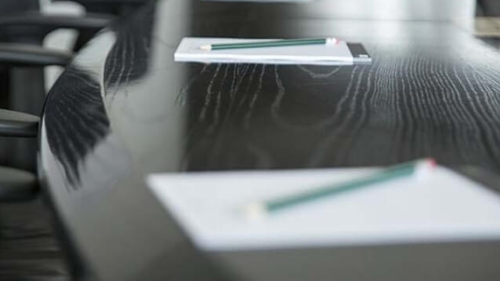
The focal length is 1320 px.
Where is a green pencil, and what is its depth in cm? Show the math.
Position in the image: (338, 188)
Edge pixels: (245, 211), (434, 162)
Apparent span = sqrt((434 - 245)^2 + (211 - 162)^2) = 195 px
Real span ≈ 17.3 cm
Depth = focal length * real span / apparent span = 1320 * 17.3 / 195 = 117.1 cm
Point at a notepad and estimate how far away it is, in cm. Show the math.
Position in the image: (264, 53)
Edge pixels: (176, 50), (368, 56)
Apparent span = sqrt((368 - 176)^2 + (56 - 50)^2) = 192 px
Real span ≈ 25.2 cm
Depth = focal length * real span / apparent span = 1320 * 25.2 / 192 = 173.2 cm
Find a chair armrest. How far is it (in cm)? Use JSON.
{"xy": [35, 24], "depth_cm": 240.8}
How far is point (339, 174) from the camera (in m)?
1.249
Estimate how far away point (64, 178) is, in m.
1.243
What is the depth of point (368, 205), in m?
1.164
